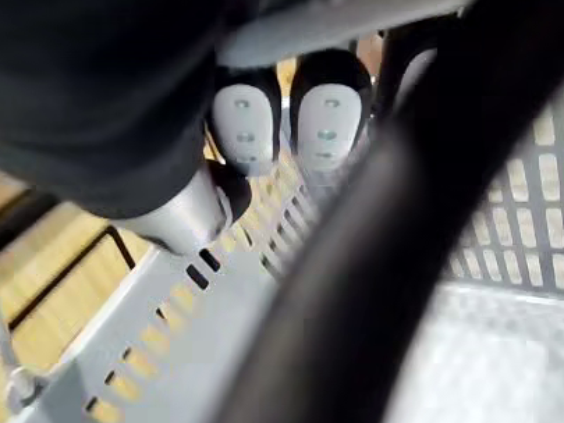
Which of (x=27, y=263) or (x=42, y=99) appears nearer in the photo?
(x=42, y=99)

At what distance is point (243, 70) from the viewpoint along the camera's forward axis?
2.98 inches

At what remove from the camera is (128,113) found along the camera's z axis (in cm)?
5.9

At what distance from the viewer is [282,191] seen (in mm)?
332

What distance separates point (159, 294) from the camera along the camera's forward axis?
0.769ft

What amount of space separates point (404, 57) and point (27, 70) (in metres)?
0.06

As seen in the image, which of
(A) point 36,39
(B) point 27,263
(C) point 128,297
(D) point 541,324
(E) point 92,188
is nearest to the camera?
(A) point 36,39

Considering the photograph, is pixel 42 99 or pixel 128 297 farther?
pixel 128 297

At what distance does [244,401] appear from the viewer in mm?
60

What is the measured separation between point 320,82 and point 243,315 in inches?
8.62

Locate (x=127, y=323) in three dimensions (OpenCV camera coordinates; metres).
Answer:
(-0.082, 0.059, 0.221)

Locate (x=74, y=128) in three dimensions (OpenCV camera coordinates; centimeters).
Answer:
(-3.0, -1.2, 5.7)

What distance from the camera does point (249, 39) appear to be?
6.7 cm

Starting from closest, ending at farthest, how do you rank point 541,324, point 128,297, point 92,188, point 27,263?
point 92,188 < point 128,297 < point 541,324 < point 27,263

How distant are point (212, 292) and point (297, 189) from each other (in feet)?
0.39

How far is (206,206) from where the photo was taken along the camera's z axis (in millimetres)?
100

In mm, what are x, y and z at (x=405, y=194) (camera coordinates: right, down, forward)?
(16, -2, 54)

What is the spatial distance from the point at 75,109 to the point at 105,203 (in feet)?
0.09

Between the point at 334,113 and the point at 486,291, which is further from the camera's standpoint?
the point at 486,291

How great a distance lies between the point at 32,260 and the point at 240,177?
533mm

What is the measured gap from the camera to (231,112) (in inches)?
3.42

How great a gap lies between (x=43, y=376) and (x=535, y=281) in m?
0.31

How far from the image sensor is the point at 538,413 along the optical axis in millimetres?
284
